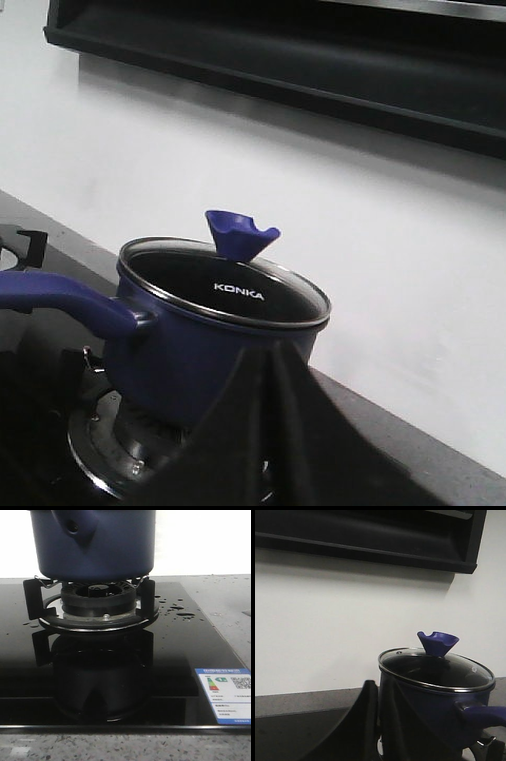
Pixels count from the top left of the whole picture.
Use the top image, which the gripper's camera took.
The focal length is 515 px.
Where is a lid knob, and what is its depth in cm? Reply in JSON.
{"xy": [239, 235], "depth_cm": 35.4}
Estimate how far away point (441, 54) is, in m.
0.527
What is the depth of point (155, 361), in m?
0.319
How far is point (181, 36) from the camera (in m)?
0.731
